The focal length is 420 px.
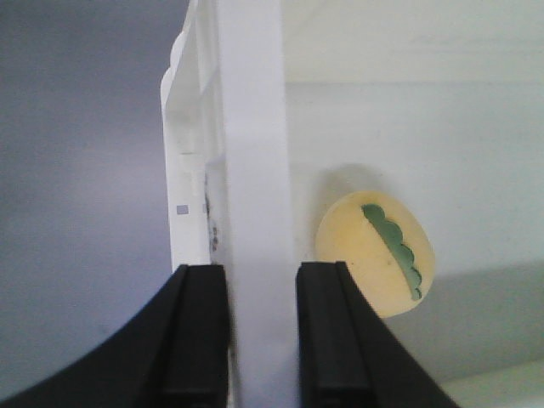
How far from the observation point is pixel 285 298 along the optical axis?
9.1 cm

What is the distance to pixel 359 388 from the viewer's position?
65mm

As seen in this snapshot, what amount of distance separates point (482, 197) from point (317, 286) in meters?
0.360

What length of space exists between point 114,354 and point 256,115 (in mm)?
55

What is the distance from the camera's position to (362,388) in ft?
0.214

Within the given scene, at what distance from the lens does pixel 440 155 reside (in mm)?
385

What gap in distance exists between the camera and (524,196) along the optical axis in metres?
0.406

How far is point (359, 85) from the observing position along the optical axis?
0.365 metres

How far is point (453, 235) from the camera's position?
38.2 cm

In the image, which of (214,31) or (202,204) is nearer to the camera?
(214,31)

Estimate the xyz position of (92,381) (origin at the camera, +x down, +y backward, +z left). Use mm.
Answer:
(29, -64, 26)

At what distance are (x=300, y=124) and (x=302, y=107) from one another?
0.58 inches

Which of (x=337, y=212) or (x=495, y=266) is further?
(x=495, y=266)

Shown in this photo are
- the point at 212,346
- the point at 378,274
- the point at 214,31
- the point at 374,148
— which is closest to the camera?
the point at 212,346

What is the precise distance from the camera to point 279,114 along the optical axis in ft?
0.307

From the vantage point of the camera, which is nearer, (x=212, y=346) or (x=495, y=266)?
(x=212, y=346)

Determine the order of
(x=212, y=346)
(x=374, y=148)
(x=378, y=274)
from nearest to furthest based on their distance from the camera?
(x=212, y=346) < (x=378, y=274) < (x=374, y=148)

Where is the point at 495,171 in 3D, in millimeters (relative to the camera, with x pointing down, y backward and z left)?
(-14, -400, -222)

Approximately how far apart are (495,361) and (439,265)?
105mm

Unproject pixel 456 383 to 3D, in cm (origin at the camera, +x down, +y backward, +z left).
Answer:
(17.0, -36.2, -16.7)

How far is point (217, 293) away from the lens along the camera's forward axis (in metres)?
0.094

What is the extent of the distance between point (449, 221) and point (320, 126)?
0.149 meters
